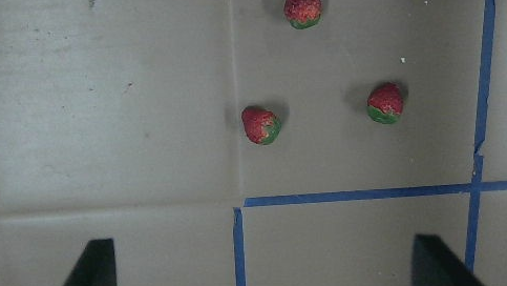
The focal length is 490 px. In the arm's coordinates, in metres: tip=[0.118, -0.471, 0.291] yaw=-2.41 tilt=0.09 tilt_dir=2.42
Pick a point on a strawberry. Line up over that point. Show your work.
Strawberry: pixel (302, 6)
Going straight down, the gripper lands at: (236, 75)
Gap right in the picture ≈ 0.055 m
Gap up in the picture ≈ 0.063 m
Picture right, in the arm's axes = (cos(yaw), sin(yaw)) = (cos(-2.41), sin(-2.41)) = (-0.744, -0.668)
Picture up, in the arm's axes = (-sin(yaw), cos(yaw)) = (0.668, -0.744)
Move = gap right * picture right + gap up * picture up = 0.055 * (-0.744, -0.668) + 0.063 * (0.668, -0.744) = (0.001, -0.084) m
New position = tip + move = (0.118, -0.471) + (0.001, -0.084) = (0.119, -0.555) m
Distance to move = sqrt(0.001^2 + (-0.084)^2) = 0.084 m
Already lined up (within 0.02 m)? 0.084 >= 0.02, so no
